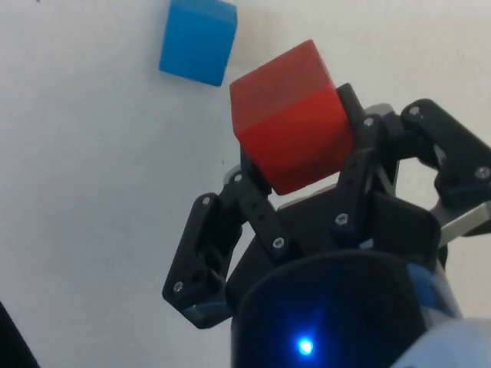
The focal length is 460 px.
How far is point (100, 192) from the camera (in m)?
0.47
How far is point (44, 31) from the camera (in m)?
0.38
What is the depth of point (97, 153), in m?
0.45
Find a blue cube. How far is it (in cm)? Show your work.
Pixel: (202, 26)
Opposite edges: (165, 30), (231, 46)
Size in pixels = √((231 − 165)² + (46 − 30)²) = 68 px
Real size ≈ 4.9 cm
Distance from the camera = focal length × real size ÷ size in pixels = 460 × 4.9 ÷ 68 = 33.1 cm
